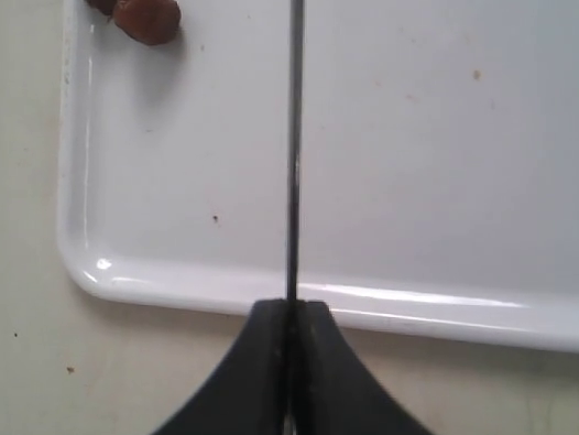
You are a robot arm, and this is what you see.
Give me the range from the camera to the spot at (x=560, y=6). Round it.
21 cm
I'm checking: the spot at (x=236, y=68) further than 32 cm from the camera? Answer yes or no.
no
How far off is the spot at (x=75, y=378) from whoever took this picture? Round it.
27 cm
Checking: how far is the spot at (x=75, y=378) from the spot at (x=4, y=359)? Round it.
4 cm
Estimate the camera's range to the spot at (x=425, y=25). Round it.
22 cm
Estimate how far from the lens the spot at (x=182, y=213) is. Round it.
25 cm
